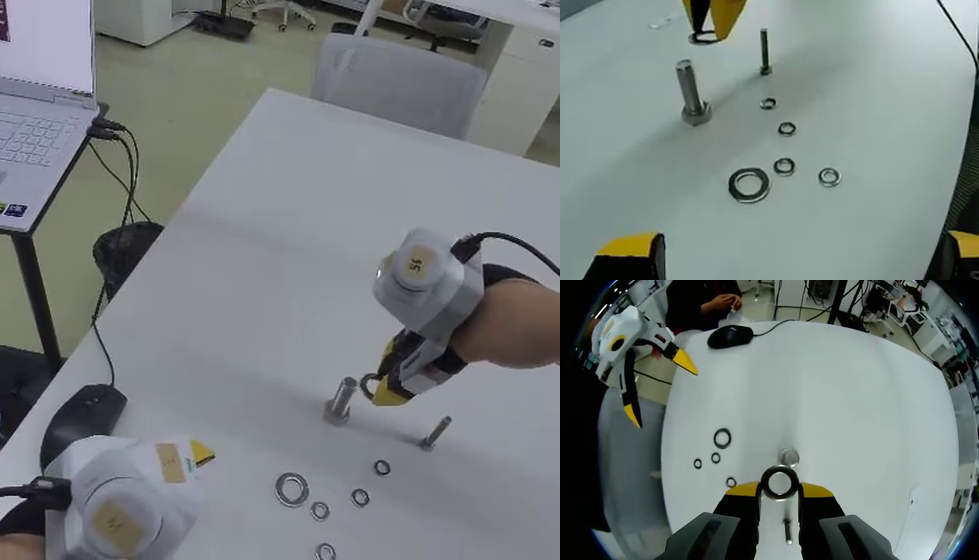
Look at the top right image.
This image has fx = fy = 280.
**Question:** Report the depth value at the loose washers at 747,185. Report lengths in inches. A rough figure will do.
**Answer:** Approximately 9 inches

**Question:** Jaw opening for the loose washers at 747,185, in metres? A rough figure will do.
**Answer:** Approximately 0.04 metres

